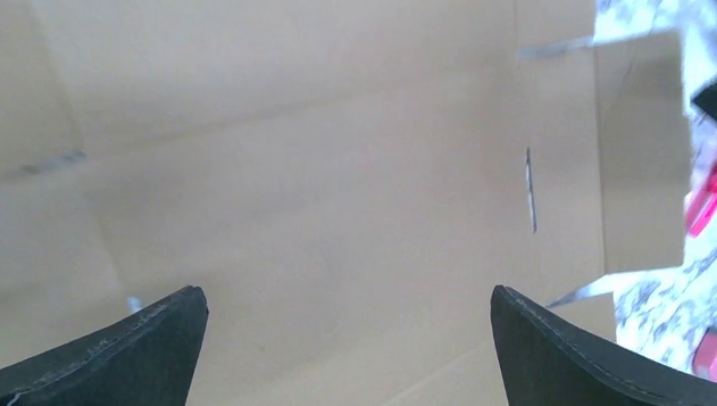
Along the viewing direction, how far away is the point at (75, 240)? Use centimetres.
I'd estimate 20.0 cm.
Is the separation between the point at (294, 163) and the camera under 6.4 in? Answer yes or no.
no
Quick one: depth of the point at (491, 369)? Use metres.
I'd estimate 0.340 m.
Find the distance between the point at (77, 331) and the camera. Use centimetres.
Looks like 20.2 cm.
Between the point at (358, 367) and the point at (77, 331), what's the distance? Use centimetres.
Somewhere around 14.6 cm.
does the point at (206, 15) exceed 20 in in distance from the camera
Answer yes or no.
no
